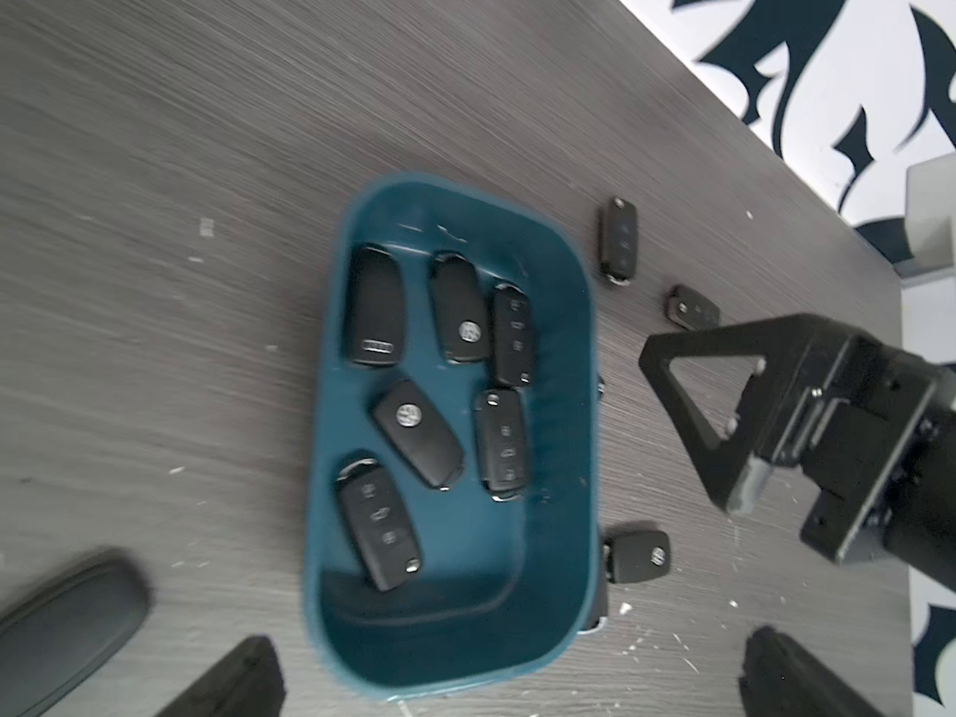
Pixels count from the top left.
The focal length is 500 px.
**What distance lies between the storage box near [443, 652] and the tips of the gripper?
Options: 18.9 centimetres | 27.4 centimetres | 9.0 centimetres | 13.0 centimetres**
18.9 centimetres

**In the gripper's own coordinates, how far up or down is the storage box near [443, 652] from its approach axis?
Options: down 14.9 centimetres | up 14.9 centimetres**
down 14.9 centimetres

